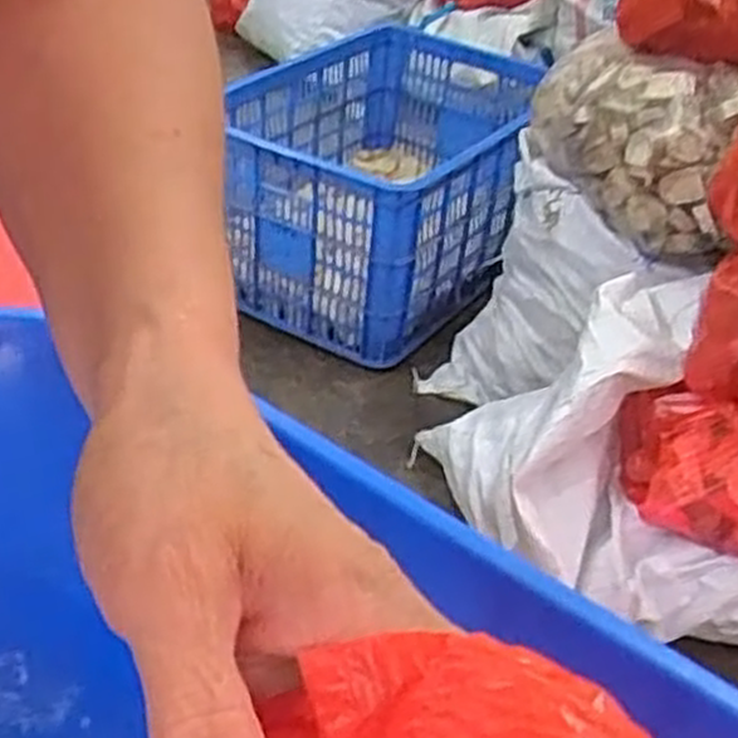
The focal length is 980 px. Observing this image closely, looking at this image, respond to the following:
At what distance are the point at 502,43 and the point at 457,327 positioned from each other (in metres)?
0.916

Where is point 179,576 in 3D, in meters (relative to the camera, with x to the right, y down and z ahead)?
(-0.034, 0.037, 0.172)

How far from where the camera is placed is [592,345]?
41.77 inches

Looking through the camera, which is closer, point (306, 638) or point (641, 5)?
point (306, 638)

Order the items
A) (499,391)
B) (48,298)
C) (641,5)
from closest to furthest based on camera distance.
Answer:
(48,298) → (641,5) → (499,391)

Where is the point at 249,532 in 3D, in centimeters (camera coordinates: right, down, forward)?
(-2.3, 3.1, 18.4)

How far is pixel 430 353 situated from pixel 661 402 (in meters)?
0.494

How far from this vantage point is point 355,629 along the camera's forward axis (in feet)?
0.584

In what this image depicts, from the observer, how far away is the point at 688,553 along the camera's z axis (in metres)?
1.077

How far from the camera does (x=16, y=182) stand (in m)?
0.287

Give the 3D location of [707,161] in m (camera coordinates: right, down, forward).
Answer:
(0.381, -0.232, 1.142)

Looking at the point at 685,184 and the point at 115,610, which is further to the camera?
the point at 685,184

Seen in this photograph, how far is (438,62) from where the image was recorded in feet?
6.582

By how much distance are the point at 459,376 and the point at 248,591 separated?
129.3 centimetres

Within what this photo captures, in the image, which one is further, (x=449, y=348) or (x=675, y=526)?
(x=449, y=348)

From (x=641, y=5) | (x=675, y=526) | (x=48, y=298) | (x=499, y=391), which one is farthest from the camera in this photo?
(x=499, y=391)

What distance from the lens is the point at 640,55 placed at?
1.252 meters

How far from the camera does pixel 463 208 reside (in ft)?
5.020

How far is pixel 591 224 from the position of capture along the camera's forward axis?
126.3 cm

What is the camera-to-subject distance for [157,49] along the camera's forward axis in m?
0.295

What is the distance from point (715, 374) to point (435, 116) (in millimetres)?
1117

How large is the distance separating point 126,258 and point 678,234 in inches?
41.59

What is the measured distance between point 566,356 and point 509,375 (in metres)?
0.114
